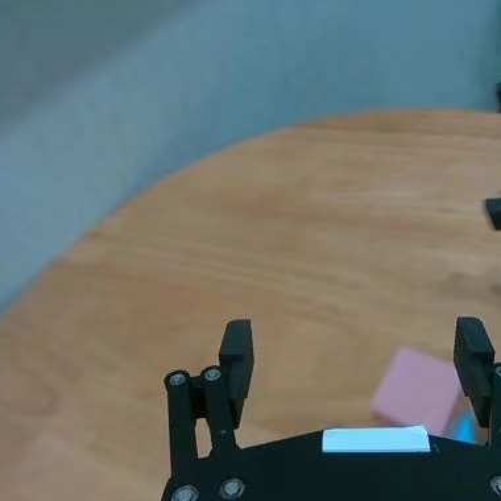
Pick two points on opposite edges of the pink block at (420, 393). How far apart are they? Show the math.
True size ≈ 3.3 cm
Endpoints: (384, 379), (462, 409)
Apparent size = √((462 − 384)² + (409 − 379)²) = 84 px
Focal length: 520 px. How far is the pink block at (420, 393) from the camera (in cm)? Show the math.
Depth = focal length × true size ÷ apparent size = 520 × 3.3 ÷ 84 = 20.4 cm
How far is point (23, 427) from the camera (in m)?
0.342
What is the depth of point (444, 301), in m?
0.334
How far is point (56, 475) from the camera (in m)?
0.313
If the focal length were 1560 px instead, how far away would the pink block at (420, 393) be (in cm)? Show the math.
Depth = focal length × true size ÷ apparent size = 1560 × 3.3 ÷ 84 = 61.3 cm
